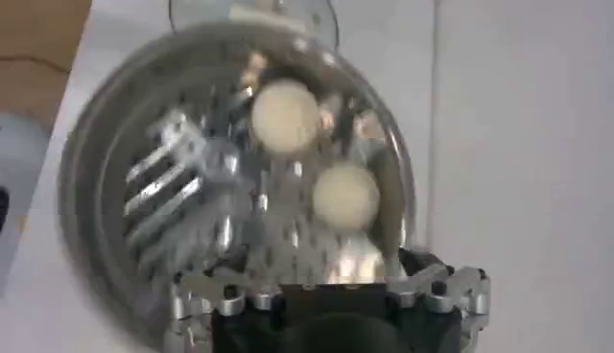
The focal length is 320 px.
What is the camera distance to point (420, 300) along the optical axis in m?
0.132

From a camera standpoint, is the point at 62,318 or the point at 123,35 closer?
the point at 62,318

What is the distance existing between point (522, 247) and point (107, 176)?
65.8 centimetres

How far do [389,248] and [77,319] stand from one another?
387 mm

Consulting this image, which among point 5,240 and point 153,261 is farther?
point 5,240

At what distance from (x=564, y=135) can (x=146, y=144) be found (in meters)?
0.787

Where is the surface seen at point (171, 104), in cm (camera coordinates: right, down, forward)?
(-14.2, -8.0, 32.1)

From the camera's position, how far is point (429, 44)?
0.648m

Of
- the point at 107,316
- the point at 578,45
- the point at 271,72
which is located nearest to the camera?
the point at 107,316

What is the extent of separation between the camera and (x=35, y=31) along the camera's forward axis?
1039 millimetres

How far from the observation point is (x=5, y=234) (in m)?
0.779

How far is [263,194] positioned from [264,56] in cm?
14.3

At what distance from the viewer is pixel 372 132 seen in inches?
13.47

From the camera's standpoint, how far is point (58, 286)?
15.20 inches

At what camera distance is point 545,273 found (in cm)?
58.2

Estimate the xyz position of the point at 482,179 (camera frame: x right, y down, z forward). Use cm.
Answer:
(30.5, -0.5, 56.3)

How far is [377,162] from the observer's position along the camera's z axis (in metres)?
0.344

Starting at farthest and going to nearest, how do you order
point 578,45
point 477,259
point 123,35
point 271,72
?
point 578,45 → point 477,259 → point 123,35 → point 271,72

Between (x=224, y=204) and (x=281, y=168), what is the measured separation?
72 mm

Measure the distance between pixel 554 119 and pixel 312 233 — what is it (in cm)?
63.1

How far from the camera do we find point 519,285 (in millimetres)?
566

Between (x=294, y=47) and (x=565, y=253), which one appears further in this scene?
(x=565, y=253)

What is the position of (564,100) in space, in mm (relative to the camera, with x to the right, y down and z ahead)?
(553, -180, 684)
